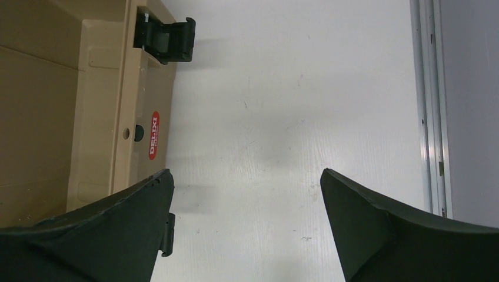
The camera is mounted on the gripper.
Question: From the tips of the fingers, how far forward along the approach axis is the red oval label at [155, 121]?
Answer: About 8 inches.

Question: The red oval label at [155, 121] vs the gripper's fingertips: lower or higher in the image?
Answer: Higher.

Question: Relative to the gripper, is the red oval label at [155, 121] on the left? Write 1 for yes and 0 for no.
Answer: 1

